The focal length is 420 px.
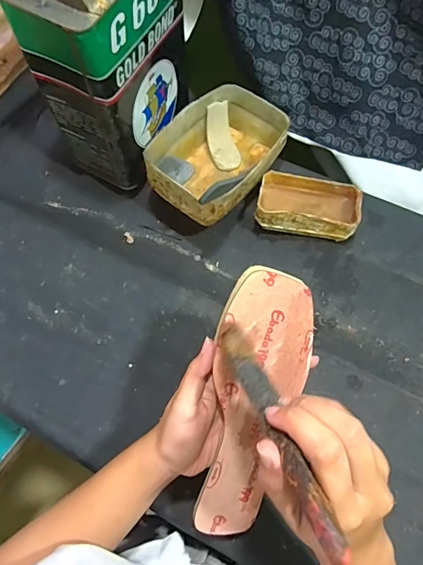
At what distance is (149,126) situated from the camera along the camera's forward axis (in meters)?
0.527

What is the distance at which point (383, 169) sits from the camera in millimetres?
659

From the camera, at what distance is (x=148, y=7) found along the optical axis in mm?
420

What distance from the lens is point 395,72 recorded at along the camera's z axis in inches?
22.83

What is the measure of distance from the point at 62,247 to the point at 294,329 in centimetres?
34.1

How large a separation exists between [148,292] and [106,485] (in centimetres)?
23.0

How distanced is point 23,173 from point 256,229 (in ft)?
1.113

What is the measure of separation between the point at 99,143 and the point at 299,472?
0.444 metres

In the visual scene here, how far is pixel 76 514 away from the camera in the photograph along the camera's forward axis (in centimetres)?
33.4

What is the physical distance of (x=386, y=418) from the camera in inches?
17.64

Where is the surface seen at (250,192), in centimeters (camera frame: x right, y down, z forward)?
(5.0, -11.7, 54.9)

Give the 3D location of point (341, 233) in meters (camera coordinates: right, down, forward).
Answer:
(0.160, -0.060, 0.521)

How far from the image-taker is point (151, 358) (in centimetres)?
47.7

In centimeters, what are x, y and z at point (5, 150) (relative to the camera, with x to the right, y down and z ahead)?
(-29.1, -18.7, 60.3)

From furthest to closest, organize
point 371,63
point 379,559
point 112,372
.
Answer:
point 371,63, point 112,372, point 379,559

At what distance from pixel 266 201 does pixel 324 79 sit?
0.218 meters

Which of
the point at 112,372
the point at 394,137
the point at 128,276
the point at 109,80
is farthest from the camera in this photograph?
the point at 394,137

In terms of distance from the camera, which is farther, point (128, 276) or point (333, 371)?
point (128, 276)

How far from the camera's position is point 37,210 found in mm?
581

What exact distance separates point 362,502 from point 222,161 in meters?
0.466

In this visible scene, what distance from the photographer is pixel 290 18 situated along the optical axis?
591mm

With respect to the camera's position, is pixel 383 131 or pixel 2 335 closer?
pixel 2 335

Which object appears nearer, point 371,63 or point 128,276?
point 128,276
